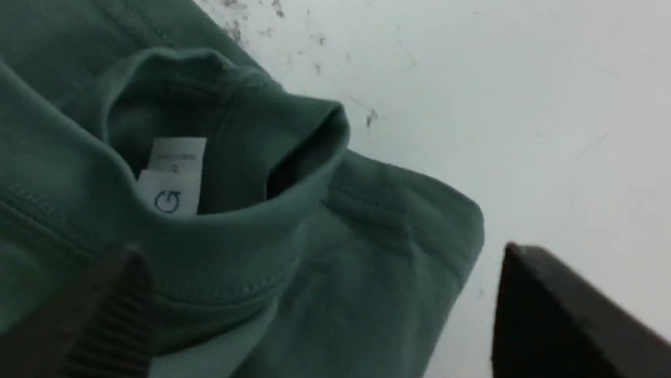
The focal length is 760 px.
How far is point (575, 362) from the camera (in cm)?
8.9
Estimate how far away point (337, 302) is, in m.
0.249
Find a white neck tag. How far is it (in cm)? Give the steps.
Pixel: (173, 175)
Opposite edges: (141, 171), (201, 178)
Span in the image = √((201 - 141)² + (178 - 171)²) = 60 px
True span ≈ 1.7 cm
Depth = focal length × true span / span in the image = 760 × 1.7 / 60 = 21.5 cm
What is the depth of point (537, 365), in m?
0.101
